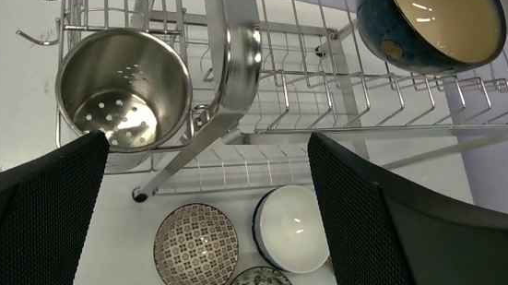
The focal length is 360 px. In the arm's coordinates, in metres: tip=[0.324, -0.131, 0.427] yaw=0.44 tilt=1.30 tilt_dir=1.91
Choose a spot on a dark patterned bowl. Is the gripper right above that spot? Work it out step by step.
Dark patterned bowl: pixel (431, 17)
Where the gripper would land: (113, 215)
Gap right in the picture ≈ 0.213 m
Gap up in the picture ≈ 0.142 m
Picture right, in the arm's axes = (cos(yaw), sin(yaw)) = (cos(0.44), sin(0.44)) = (0.905, 0.426)
Picture up, in the arm's axes = (-sin(yaw), cos(yaw)) = (-0.426, 0.905)
Move = gap right * picture right + gap up * picture up = 0.213 * (0.905, 0.426) + 0.142 * (-0.426, 0.905) = (0.132, 0.219) m
New position = tip + move = (0.324, -0.131) + (0.132, 0.219) = (0.456, 0.088) m
Distance to move = sqrt(0.132^2 + 0.219^2) = 0.256 m
Lined up (within 0.02 m)? 0.256 >= 0.02, so no
